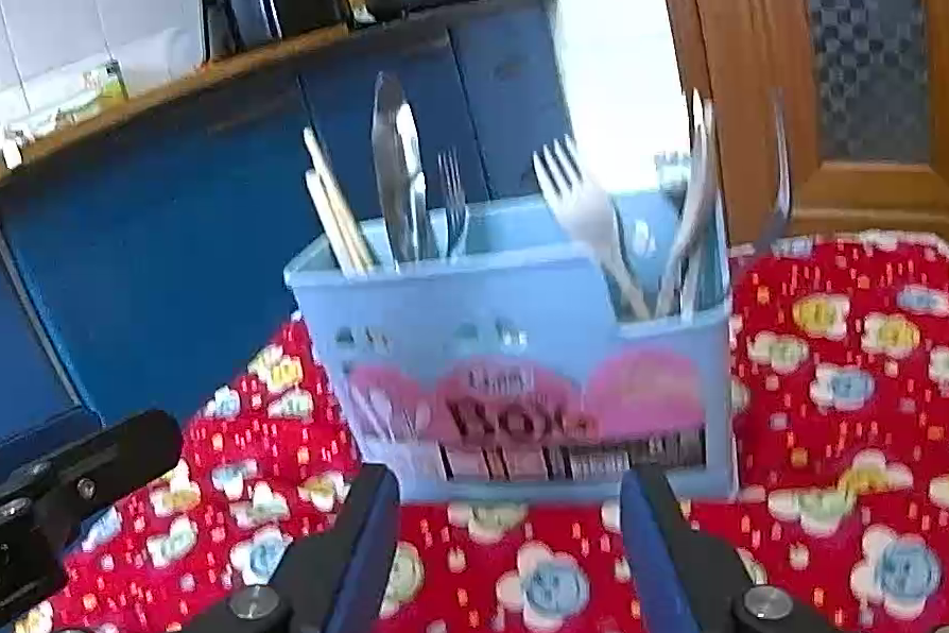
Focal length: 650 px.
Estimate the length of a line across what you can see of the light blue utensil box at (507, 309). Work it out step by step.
Real size ≈ 14.1 cm
Endpoints: (504, 201), (514, 501)
Apparent size = √((514 − 504)² + (501 − 201)²) = 300 px
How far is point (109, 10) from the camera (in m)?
0.99
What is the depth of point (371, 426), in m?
0.31
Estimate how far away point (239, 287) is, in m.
0.78
